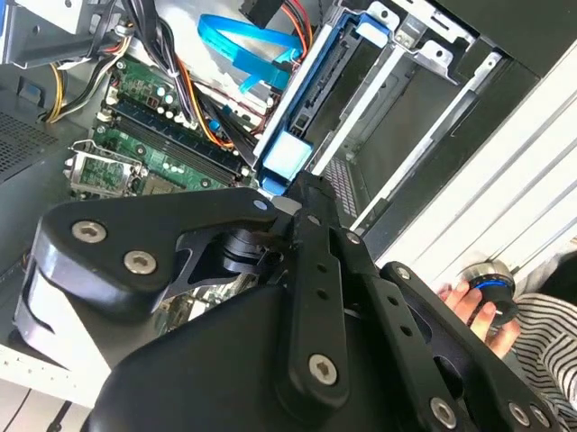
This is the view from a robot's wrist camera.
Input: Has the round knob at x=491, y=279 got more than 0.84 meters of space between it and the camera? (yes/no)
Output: No.
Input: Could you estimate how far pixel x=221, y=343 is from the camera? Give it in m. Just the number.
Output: 0.070
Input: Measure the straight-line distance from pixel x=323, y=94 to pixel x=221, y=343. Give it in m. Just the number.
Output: 0.169
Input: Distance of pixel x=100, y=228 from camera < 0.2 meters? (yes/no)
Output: Yes.
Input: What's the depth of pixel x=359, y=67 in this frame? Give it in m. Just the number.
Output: 0.197
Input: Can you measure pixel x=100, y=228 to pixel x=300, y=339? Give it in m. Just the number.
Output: 0.048
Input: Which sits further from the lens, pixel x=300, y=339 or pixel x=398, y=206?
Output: pixel x=398, y=206
